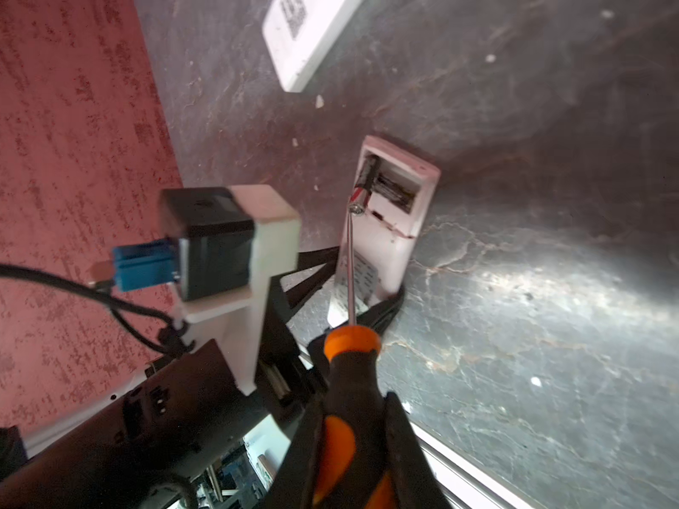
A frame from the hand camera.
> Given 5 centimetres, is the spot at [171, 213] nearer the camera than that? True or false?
false
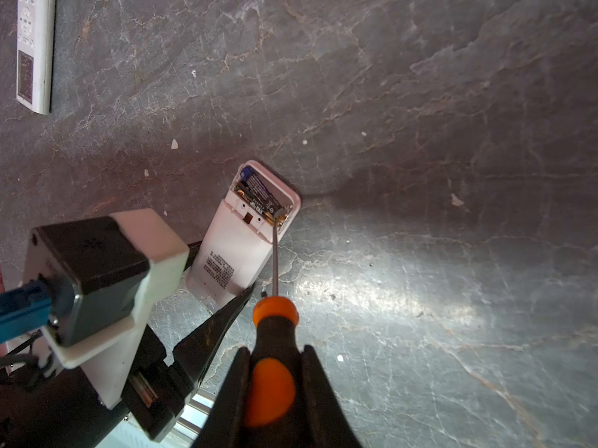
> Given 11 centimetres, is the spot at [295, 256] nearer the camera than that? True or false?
false
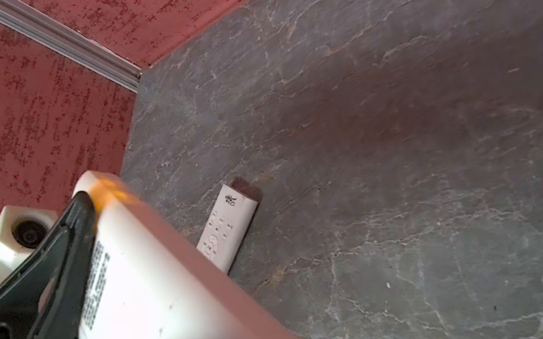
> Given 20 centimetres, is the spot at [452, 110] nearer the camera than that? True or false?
false
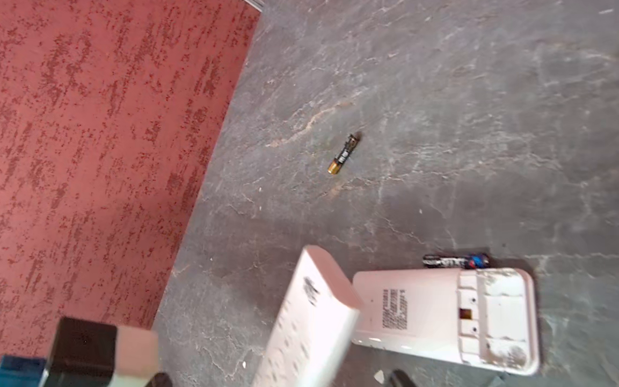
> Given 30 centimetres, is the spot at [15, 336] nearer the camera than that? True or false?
false
